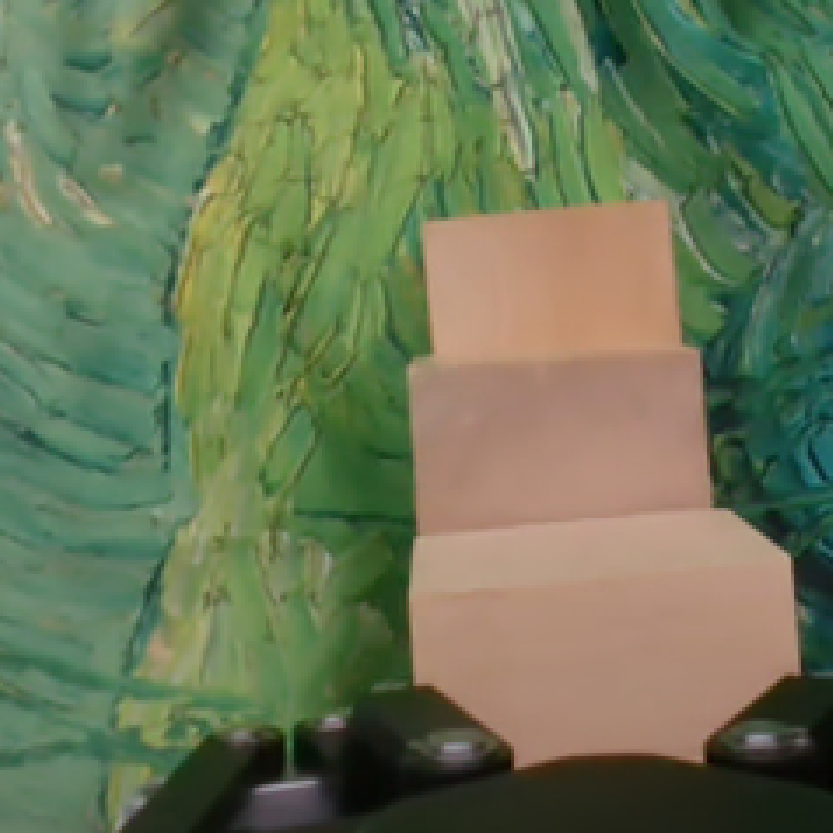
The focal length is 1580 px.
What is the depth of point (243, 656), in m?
0.403
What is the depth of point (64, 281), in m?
0.403
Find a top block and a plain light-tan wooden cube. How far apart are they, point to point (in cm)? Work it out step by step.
Top block: at (551, 281), depth ≈ 35.9 cm
Plain light-tan wooden cube: at (561, 439), depth ≈ 30.0 cm
Offset in the image plane ≈ 3.0 cm
Depth offset = 35.9 − 30.0 = 5.9 cm
Straight-line distance = √(offset in the image plane² + depth offset²) = √(3.0² + 5.9²) = 6.6 cm
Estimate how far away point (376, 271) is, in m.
0.413
